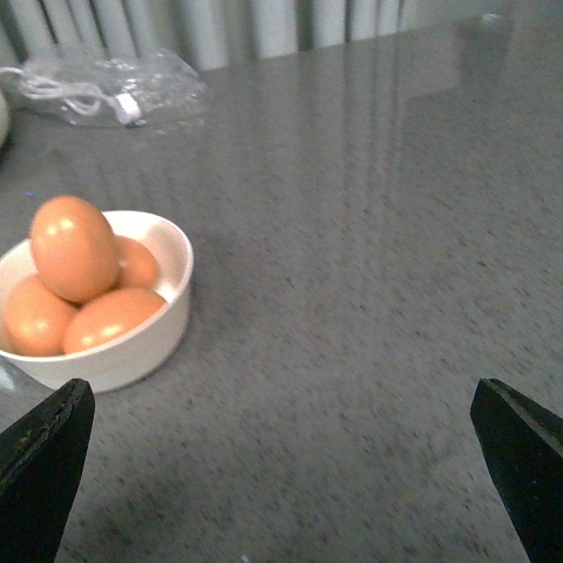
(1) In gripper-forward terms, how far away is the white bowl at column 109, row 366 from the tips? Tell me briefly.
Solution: Approx. 3.8 in.
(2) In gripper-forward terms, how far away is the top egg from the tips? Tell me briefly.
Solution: Approx. 5.1 in.
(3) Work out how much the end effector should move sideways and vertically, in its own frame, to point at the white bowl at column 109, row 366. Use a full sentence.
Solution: It's 2.7 in left and 2.9 in down in the gripper's frame.
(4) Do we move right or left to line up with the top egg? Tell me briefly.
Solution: The top egg? left.
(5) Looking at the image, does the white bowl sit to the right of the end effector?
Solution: no
